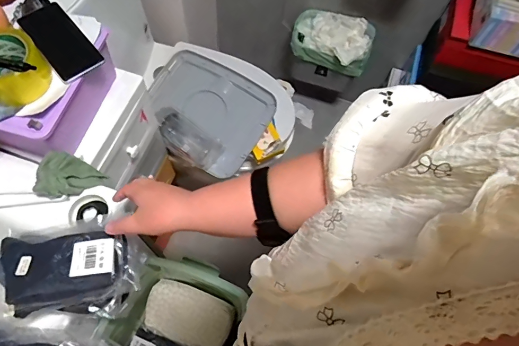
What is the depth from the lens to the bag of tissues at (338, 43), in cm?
129.3
